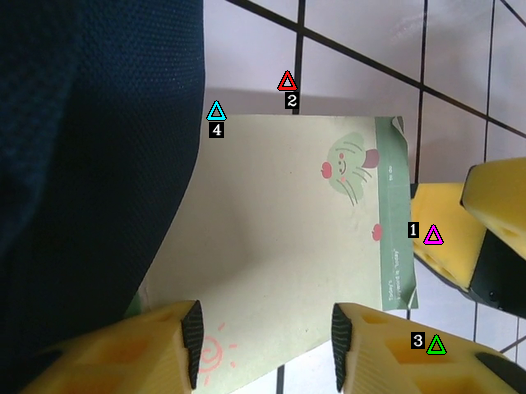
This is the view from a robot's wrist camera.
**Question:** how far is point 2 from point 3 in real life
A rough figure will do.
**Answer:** ~11cm

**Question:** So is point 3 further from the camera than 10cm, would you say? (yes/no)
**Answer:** No

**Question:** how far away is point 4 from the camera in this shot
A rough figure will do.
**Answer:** ~12cm

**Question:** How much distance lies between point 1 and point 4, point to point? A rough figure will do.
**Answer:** ~12cm

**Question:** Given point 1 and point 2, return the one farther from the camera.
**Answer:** Point 1

